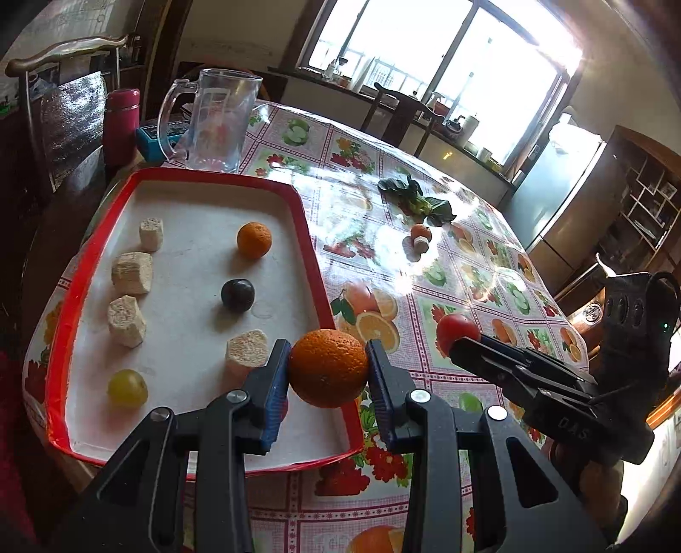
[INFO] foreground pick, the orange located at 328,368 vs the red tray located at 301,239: The orange
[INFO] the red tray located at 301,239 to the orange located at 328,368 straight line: 7.6 in
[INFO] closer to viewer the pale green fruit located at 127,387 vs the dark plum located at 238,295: The pale green fruit
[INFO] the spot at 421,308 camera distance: 11.7 in
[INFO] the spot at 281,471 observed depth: 4.5 in
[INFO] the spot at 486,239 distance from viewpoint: 20.6 in
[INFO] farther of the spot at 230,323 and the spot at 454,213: The spot at 454,213
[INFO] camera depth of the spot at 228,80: 8.5 in
